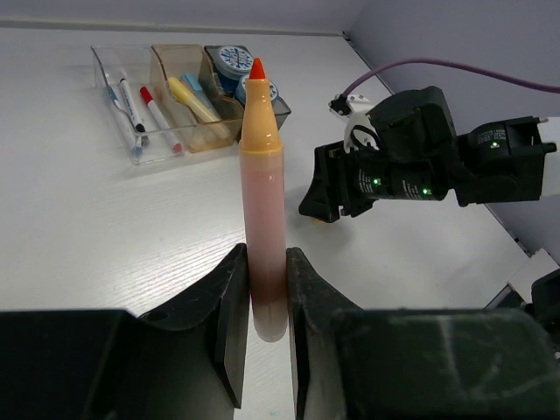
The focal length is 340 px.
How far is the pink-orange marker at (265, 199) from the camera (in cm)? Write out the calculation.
Real span: about 1.4 cm
Endpoints: (243, 200), (284, 199)
Apparent span = sqrt((284 - 243)^2 + (200 - 199)^2) = 41 px
Depth = focal length * real span / apparent span = 340 * 1.4 / 41 = 11.6 cm
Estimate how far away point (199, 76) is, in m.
0.556
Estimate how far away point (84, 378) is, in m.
0.031
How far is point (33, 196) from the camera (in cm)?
37.6
